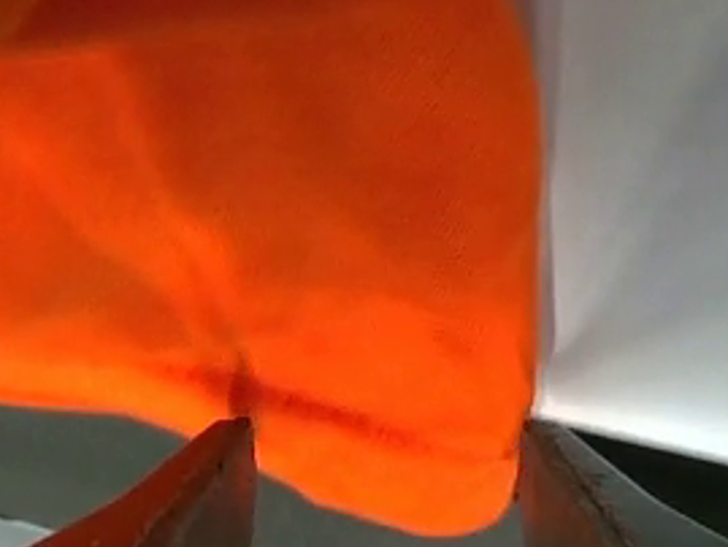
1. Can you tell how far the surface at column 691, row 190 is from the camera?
4.8 in
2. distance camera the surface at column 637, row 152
4.7 in
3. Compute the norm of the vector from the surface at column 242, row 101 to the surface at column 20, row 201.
1.8 in
